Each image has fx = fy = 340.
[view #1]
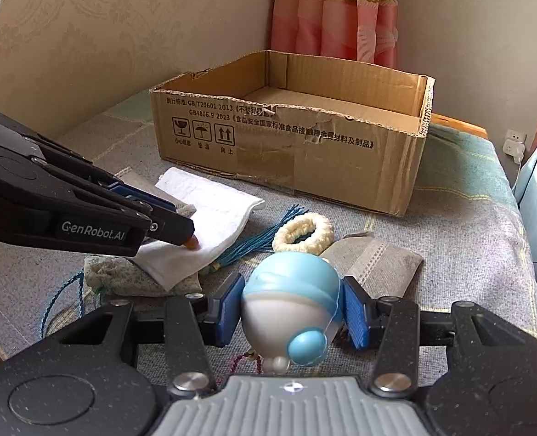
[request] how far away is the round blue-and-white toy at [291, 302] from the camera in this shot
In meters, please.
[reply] 0.125 metres
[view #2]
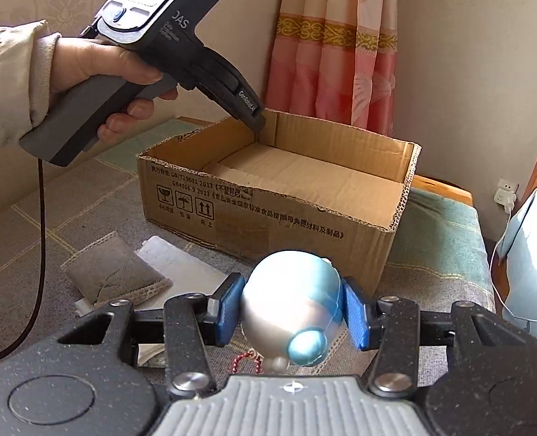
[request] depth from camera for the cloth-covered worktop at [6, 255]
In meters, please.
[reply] 0.286 metres
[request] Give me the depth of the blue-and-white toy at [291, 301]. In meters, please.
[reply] 0.125 metres
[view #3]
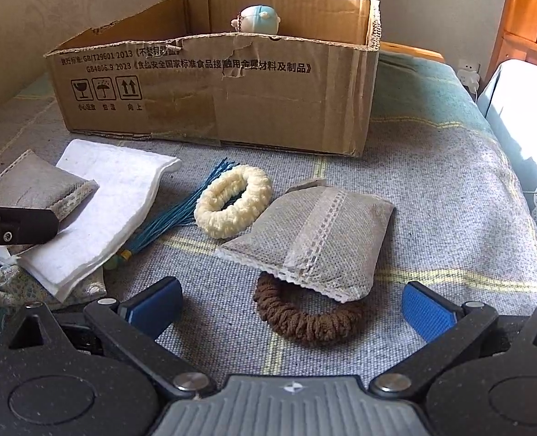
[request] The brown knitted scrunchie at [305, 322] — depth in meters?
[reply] 0.128 metres
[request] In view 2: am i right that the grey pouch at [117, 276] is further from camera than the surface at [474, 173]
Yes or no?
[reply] no
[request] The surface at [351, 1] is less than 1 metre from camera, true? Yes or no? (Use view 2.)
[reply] yes
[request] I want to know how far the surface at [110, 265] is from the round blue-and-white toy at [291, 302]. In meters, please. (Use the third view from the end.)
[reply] 0.131 metres
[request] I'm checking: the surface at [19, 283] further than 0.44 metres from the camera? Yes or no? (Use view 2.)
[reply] no
